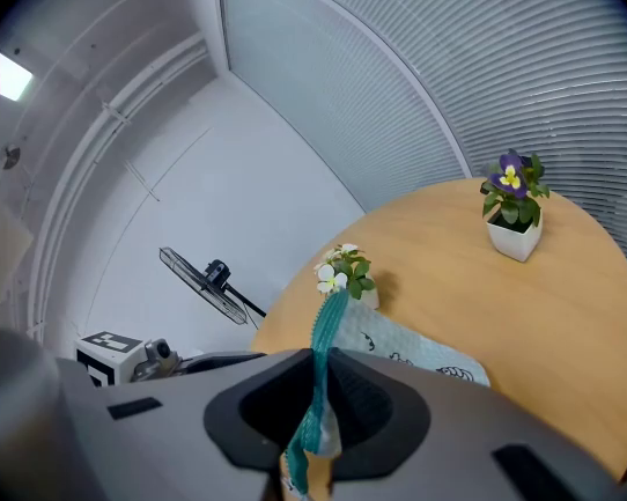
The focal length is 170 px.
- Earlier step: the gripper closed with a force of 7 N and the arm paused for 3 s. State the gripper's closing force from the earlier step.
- The gripper closed with a force of 7 N.
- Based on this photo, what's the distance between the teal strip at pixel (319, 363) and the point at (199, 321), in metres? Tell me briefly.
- Straight line: 1.99m.
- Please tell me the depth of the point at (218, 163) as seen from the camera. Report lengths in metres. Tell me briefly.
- Roughly 1.43m.
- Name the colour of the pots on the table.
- White
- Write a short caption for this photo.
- Gripper holding a cloth near potted flowers
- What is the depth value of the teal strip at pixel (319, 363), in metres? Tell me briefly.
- The camera is 0.10m from the teal strip at pixel (319, 363).
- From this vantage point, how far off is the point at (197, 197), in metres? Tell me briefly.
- About 1.45m.
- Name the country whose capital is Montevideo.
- Uruguay
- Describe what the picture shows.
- A dark gripper holds a pale patterned cloth with a teal edge over a round-looking wooden table with two small potted flowers, with a fan, a white wall and window blinds behind.
